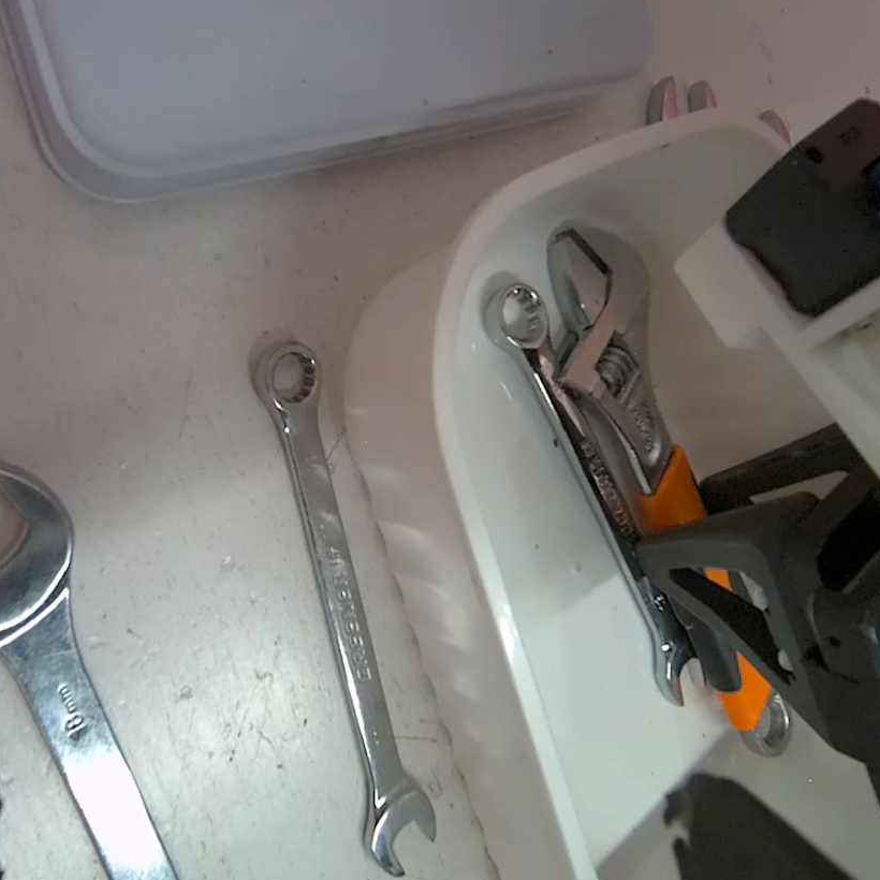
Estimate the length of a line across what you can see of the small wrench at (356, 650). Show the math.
Physical size ≈ 13.9 cm
Edges: (283, 344), (399, 830)
Apparent size = √((399 − 283)² + (830 − 344)²) = 500 px
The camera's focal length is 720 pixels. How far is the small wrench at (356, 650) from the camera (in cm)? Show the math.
Depth = focal length × physical size / apparent size = 720 × 13.9 / 500 = 20.0 cm
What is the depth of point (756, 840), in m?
0.079
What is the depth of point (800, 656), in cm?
18.5
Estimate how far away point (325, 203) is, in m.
0.211
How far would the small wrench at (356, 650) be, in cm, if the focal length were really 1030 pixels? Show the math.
Depth = focal length × physical size / apparent size = 1030 × 13.9 / 500 = 28.6 cm
